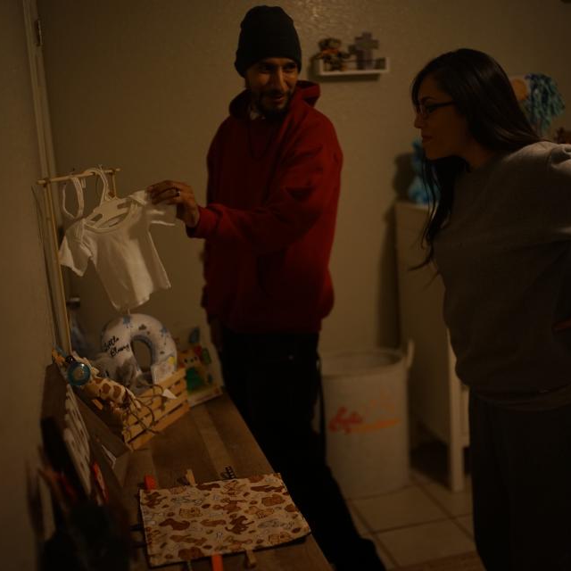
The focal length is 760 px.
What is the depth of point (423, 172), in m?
2.576
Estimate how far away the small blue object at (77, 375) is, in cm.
139.2
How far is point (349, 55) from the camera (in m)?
2.453
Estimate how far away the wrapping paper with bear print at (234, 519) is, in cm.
118.9
